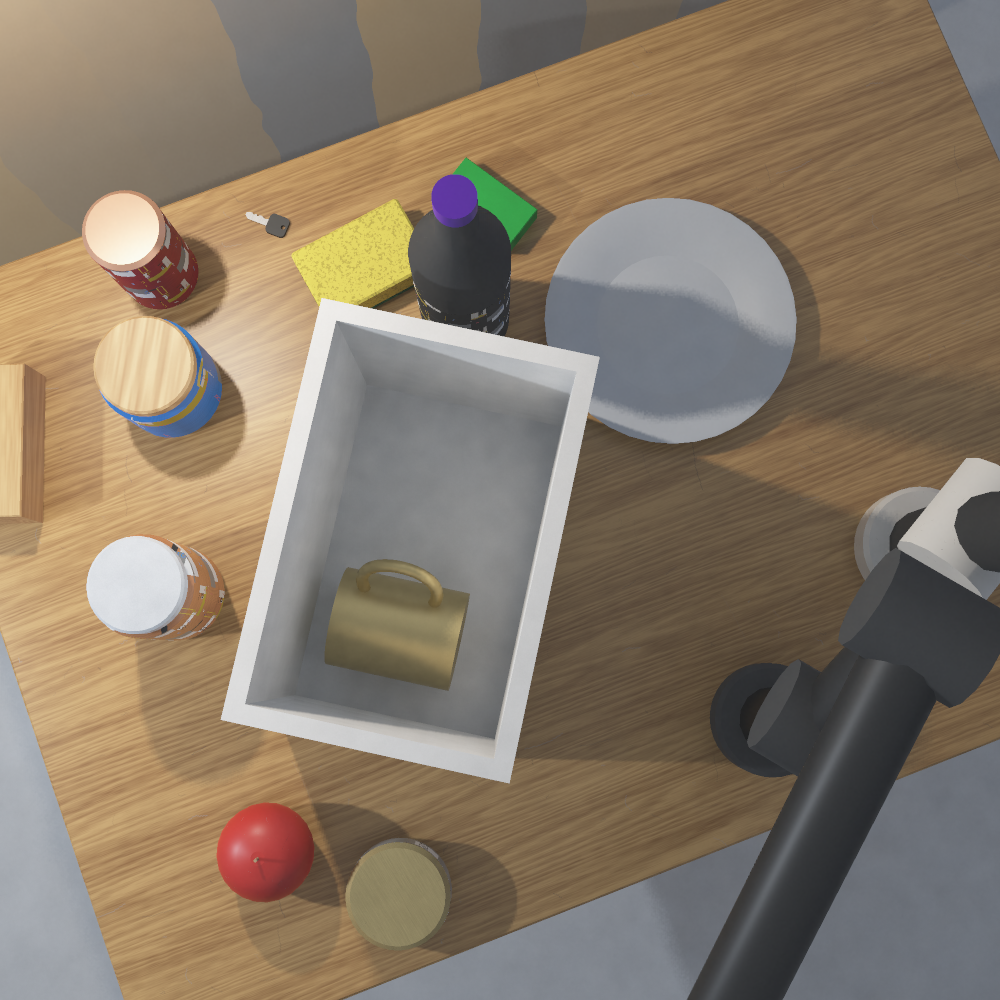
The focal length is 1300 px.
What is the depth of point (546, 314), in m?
1.11
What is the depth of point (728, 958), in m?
0.84
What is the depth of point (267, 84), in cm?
121.6
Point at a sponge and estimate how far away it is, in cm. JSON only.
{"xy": [360, 259], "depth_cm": 110.6}
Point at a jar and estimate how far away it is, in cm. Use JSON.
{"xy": [154, 588], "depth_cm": 97.2}
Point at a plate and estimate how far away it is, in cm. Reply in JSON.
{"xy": [674, 318], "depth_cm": 113.3}
